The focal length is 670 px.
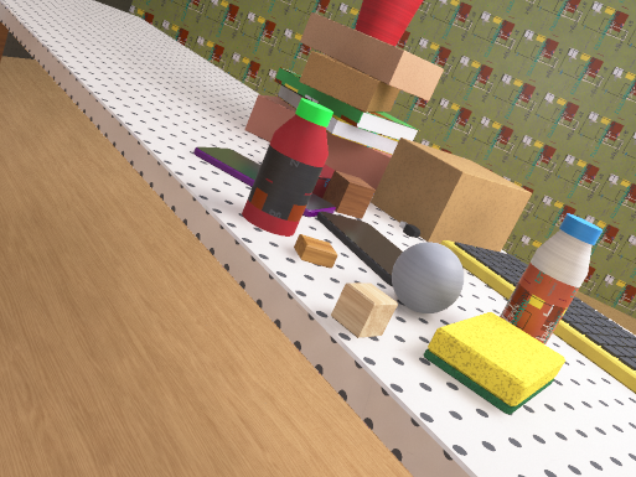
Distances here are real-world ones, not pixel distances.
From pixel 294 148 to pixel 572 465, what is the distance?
315 millimetres

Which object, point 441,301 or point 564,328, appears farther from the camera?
point 564,328

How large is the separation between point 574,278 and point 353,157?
456mm

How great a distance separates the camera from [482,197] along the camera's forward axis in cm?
81.1

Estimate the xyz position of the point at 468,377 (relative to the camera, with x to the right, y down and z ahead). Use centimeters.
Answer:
(10.0, 9.3, 44.5)

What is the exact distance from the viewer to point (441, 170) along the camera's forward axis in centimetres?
78.8

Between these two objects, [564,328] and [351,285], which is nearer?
[351,285]

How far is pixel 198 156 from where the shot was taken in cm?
71.5

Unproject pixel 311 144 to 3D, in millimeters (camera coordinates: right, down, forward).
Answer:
(-5, -79, 559)

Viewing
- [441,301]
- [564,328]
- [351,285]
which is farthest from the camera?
[564,328]

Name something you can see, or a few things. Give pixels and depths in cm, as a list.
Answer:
- box (372, 56): 90.1 cm
- ball (428, 278): 51.2 cm
- sponge (495, 359): 44.1 cm
- cube (348, 195): 74.0 cm

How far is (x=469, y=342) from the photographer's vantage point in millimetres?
452

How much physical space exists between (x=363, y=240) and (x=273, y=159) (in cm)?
13.5

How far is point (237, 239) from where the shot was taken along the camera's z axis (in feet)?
1.743

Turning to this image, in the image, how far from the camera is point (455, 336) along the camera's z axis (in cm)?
45.2

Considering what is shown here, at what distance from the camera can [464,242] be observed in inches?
32.82

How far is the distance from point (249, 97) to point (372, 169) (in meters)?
0.483

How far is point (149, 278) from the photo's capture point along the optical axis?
1831mm
